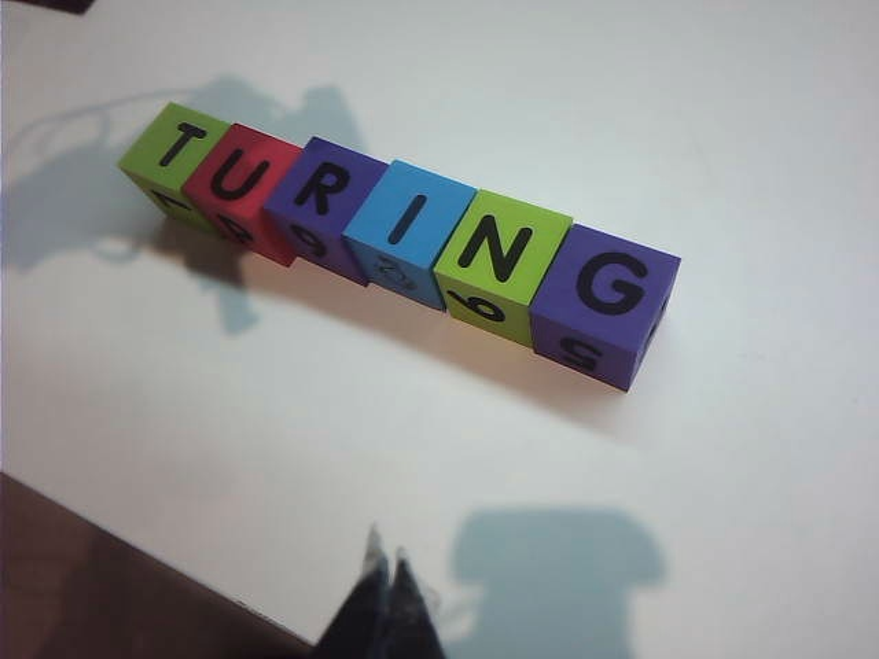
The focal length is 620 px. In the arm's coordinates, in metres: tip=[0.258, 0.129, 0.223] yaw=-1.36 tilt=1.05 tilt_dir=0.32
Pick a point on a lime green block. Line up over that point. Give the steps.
Lime green block: at (496, 260)
Going straight down, the gripper lands at: (508, 629)
Error right in the picture ~ 0.003 m
Error up in the picture ~ 0.153 m
Picture right, in the arm's axes = (cos(yaw), sin(yaw)) = (cos(-1.36), sin(-1.36)) = (0.209, -0.978)
Picture up, in the arm's axes = (-sin(yaw), cos(yaw)) = (0.978, 0.209)
Move = error right * picture right + error up * picture up = 0.003 * (0.209, -0.978) + 0.153 * (0.978, 0.209) = (0.150, 0.029) m
Goal = tip + move = (0.258, 0.129) + (0.150, 0.029) = (0.408, 0.158) m
Length of the move = sqrt(0.150**2 + 0.029**2) = 0.153 m
Lined up already (within 0.02 m)? 0.153 >= 0.02, so no
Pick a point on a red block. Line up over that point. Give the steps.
Red block: at (234, 181)
Going straight down, the gripper lands at: (508, 629)
Error right in the picture ~ -0.138 m
Error up in the picture ~ 0.214 m
Picture right, in the arm's axes = (cos(yaw), sin(yaw)) = (cos(-1.36), sin(-1.36)) = (0.209, -0.978)
Picture up, in the arm's axes = (-sin(yaw), cos(yaw)) = (0.978, 0.209)
Move = error right * picture right + error up * picture up = -0.138 * (0.209, -0.978) + 0.214 * (0.978, 0.209) = (0.180, 0.180) m
Goal = tip + move = (0.258, 0.129) + (0.180, 0.180) = (0.438, 0.309) m
Length of the move = sqrt(0.180**2 + 0.180**2) = 0.255 m
Lined up already (within 0.02 m)? 0.255 >= 0.02, so no
